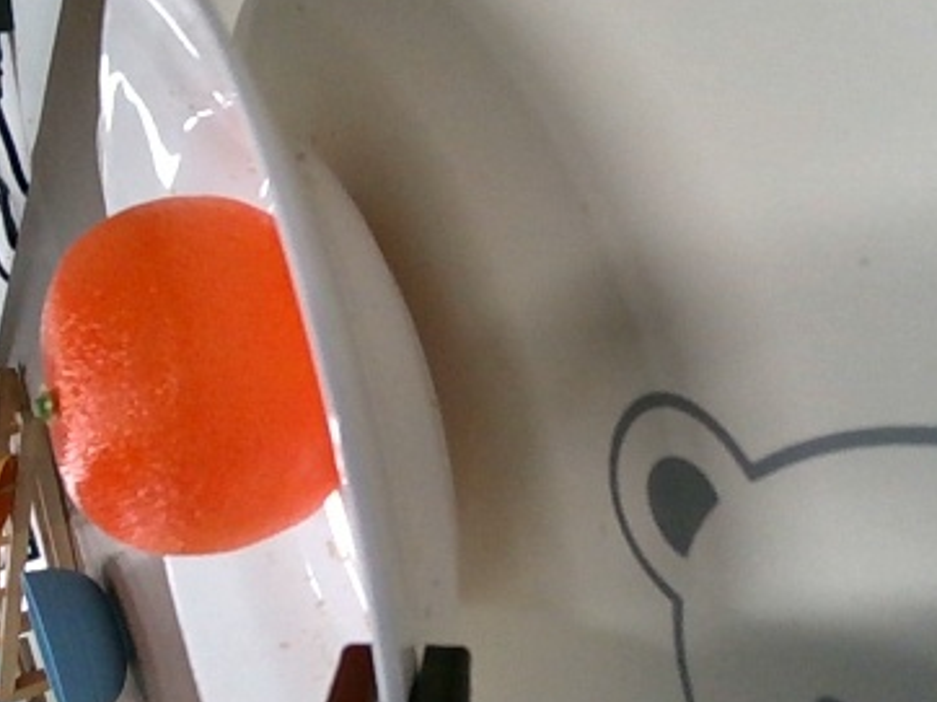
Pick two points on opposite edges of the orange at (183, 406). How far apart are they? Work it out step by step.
Physical span ≈ 6.9 cm
Edges: (140, 207), (216, 551)
Apparent span = √((216 − 140)² + (551 − 207)²) = 352 px
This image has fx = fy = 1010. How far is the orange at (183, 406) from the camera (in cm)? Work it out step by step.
Distance from the camera = focal length × physical span ÷ apparent span = 1010 × 6.9 ÷ 352 = 19.8 cm
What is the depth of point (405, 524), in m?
0.153
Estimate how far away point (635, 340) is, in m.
0.156
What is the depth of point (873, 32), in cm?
10.8
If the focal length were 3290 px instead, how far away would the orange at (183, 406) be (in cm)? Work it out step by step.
Distance from the camera = focal length × physical span ÷ apparent span = 3290 × 6.9 ÷ 352 = 64.5 cm
